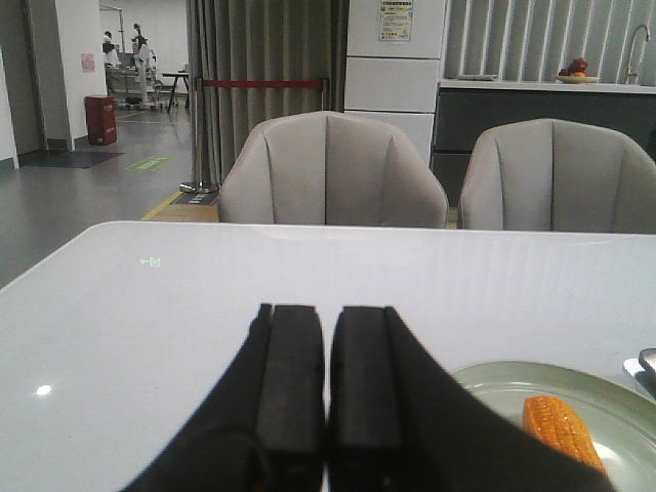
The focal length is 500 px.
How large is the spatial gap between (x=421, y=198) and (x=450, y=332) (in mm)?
576

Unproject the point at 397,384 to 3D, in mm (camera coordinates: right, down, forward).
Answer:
(12, 28, 87)

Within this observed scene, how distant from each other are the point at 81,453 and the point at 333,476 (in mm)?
361

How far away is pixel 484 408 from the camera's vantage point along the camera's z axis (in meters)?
0.076

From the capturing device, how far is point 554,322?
0.575m

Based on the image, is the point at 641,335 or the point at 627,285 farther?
the point at 627,285

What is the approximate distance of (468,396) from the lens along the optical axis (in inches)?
3.13

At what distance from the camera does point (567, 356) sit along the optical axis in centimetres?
50.7

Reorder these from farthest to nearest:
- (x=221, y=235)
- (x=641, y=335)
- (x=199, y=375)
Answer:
1. (x=221, y=235)
2. (x=641, y=335)
3. (x=199, y=375)

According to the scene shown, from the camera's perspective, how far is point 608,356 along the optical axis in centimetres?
50.8

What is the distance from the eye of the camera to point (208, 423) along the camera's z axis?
73 mm

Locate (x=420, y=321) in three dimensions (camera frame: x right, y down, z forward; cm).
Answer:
(10.3, 11.0, 56.6)

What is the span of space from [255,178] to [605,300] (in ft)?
2.310

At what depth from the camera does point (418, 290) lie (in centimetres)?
64.6

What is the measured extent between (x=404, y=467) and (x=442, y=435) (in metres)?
0.010

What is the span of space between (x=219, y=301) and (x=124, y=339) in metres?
0.118

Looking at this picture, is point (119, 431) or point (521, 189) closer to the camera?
point (119, 431)

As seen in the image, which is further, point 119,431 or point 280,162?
point 280,162

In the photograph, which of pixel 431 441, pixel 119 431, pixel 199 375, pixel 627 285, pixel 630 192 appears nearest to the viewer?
pixel 431 441

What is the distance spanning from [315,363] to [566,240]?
86.4 cm

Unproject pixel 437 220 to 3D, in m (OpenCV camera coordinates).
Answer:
(0.232, -0.005, 1.075)

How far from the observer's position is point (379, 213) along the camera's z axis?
1147 millimetres

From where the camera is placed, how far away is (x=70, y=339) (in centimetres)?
51.0
